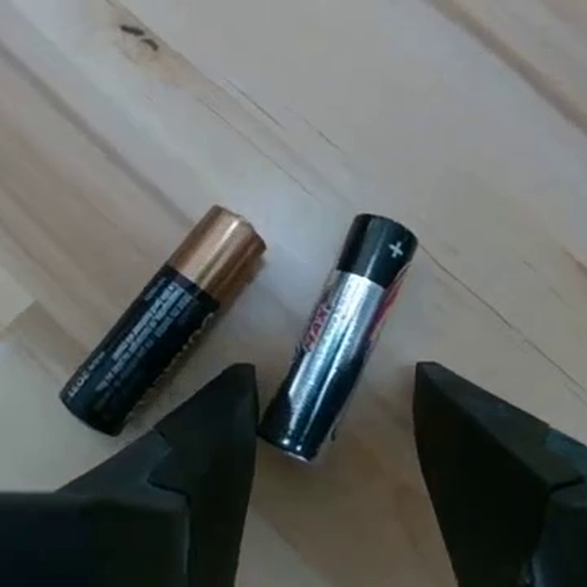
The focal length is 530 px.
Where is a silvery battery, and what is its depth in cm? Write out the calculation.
Location: (338, 333)
Opposite edges: (285, 453), (393, 221)
Apparent size = sqrt((393 - 285)**2 + (453 - 221)**2) = 256 px
Actual size ~ 5.0 cm
Depth = focal length * actual size / apparent size = 530 * 5.0 / 256 = 10.4 cm
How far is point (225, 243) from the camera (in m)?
0.110
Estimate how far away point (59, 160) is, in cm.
12.1
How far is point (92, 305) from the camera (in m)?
0.117
